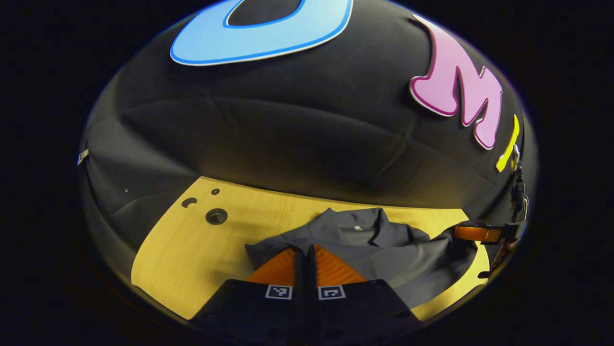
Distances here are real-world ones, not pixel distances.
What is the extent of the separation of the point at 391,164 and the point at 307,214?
0.220m

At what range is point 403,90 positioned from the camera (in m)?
0.153

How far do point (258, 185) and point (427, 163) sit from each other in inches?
15.27

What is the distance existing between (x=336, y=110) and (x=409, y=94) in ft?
0.392

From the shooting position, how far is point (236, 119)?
0.217 m

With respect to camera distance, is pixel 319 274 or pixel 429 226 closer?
pixel 319 274

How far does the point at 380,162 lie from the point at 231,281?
0.946 feet

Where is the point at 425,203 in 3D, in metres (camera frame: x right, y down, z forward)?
(0.369, 0.095, 0.367)

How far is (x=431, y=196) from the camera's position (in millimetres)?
335

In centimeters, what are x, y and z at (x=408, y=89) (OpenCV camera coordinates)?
(14.6, -14.3, 14.9)

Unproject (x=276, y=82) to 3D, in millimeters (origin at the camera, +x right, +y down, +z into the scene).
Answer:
(-40, -145, 168)

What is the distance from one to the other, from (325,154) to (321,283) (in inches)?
8.86

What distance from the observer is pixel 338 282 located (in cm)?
7.3

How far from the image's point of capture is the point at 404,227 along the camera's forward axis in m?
0.321

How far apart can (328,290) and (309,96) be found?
0.752ft

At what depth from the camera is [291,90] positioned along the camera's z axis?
178mm

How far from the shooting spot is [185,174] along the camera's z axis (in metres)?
0.359

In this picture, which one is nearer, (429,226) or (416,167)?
(416,167)

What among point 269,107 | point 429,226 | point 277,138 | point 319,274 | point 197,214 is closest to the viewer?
point 319,274

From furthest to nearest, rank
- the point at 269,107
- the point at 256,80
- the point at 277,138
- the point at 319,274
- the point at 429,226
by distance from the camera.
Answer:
the point at 429,226
the point at 277,138
the point at 269,107
the point at 256,80
the point at 319,274

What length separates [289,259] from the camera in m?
0.106

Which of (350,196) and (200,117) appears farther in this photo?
(350,196)

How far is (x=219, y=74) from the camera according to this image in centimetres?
15.1
